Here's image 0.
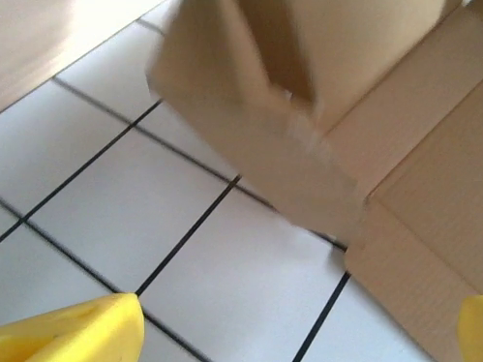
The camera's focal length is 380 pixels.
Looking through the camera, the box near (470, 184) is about 25.7 cm away.
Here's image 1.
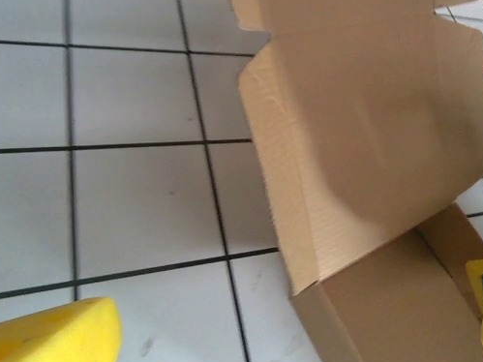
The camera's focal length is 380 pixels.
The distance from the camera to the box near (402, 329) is 30.6 cm.
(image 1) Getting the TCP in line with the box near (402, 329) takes 8.5 cm right and 17.4 cm down.
